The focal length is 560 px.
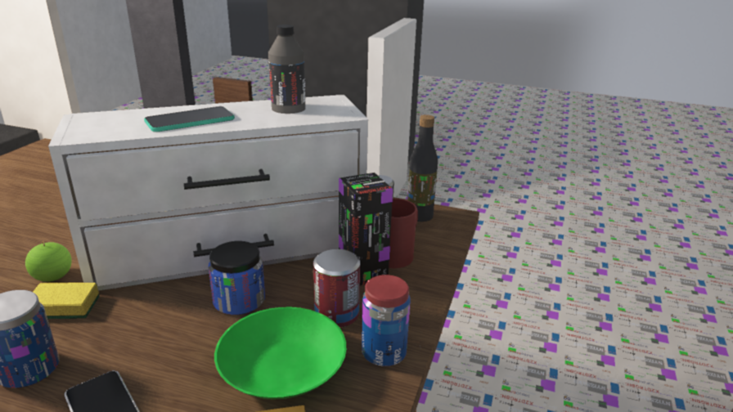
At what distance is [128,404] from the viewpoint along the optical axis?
74.5cm

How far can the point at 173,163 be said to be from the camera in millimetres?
907

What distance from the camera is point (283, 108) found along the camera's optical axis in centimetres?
100.7

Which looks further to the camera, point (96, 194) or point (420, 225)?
point (420, 225)

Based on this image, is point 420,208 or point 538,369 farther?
point 538,369

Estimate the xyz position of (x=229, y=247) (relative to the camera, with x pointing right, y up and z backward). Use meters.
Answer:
(-0.230, -0.069, -0.932)

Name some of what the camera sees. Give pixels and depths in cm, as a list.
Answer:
- jar (236, 277): 88.9 cm
- bottle (424, 171): 117.1 cm
- sponge (67, 299): 90.8 cm

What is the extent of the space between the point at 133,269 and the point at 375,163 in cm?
170.6

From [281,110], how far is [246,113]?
0.205ft

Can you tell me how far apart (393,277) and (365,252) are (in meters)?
0.168

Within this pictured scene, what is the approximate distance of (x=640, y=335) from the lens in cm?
204.7

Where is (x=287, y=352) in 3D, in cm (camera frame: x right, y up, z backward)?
(-12.0, -22.3, -84.5)

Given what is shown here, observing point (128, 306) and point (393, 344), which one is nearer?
point (393, 344)

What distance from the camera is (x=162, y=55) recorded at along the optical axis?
2.102m

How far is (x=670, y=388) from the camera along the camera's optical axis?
181.6 centimetres

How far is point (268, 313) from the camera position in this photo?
880mm

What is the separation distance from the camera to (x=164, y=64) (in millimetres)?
2117

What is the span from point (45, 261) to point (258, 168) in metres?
0.403
